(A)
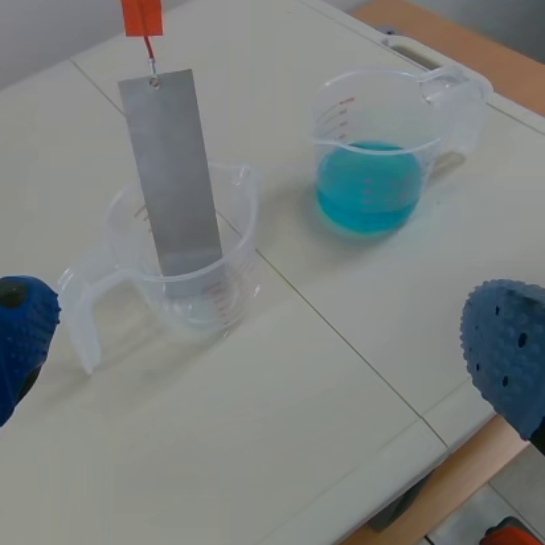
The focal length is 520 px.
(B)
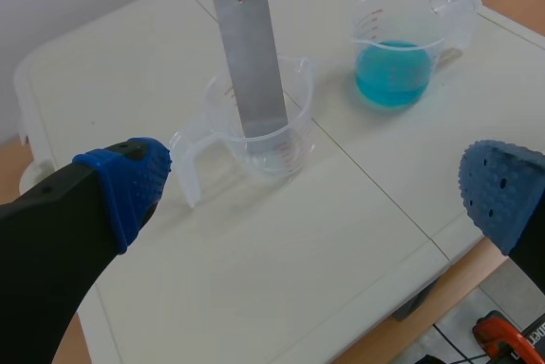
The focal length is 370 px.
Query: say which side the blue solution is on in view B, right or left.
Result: right
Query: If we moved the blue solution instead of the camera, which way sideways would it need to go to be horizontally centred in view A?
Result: left
